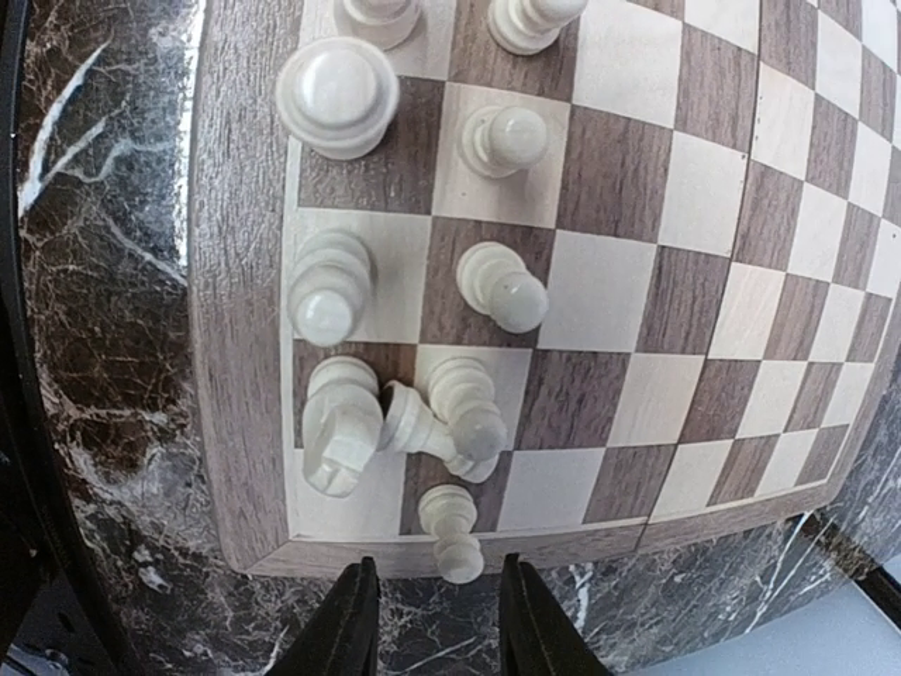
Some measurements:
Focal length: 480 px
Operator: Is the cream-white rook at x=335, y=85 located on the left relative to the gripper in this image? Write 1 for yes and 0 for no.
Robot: 1
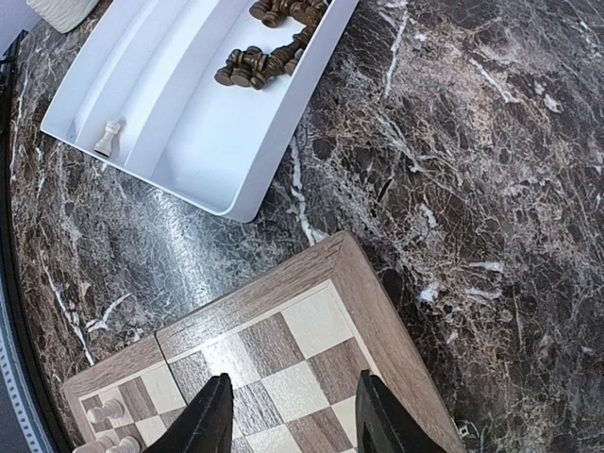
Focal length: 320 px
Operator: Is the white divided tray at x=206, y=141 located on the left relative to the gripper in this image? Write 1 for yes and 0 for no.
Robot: 1
